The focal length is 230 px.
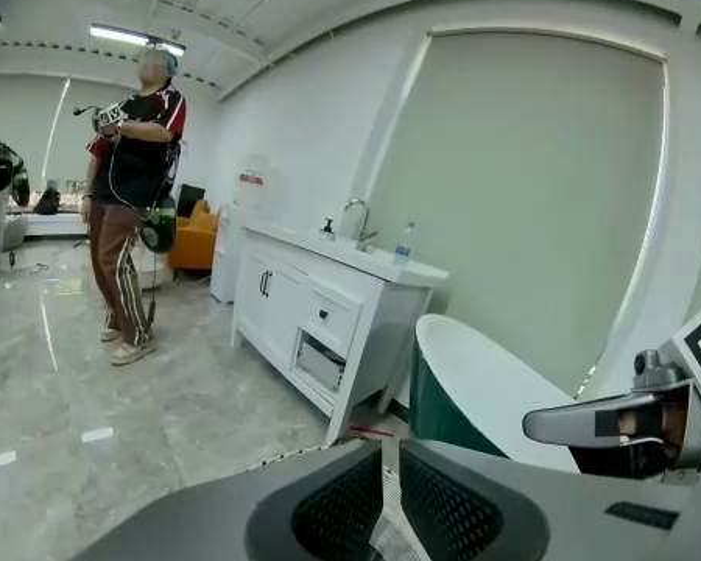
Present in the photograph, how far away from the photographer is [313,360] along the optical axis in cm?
92.5

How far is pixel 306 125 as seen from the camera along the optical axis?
184.8 cm

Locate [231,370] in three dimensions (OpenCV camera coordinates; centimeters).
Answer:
(-66.6, 46.4, 118.0)

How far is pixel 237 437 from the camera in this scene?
2.562ft

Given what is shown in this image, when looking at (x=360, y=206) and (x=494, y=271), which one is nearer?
(x=494, y=271)

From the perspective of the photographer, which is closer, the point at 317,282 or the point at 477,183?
the point at 317,282

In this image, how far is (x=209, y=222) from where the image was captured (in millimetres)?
2769

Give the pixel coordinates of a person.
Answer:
[133, 223]

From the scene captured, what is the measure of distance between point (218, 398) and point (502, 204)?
1.647 metres

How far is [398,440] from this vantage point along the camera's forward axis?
948 mm

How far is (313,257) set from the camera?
90.7cm

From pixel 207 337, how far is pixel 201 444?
0.854 m

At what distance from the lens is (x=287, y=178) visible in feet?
6.315

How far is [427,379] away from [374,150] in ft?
4.872

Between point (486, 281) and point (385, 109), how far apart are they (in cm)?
125.2

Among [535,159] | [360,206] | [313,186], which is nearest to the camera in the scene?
[535,159]

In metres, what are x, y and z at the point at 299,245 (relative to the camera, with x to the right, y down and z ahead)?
(-0.200, -0.140, 0.949)

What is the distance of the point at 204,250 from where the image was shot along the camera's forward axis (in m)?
2.425
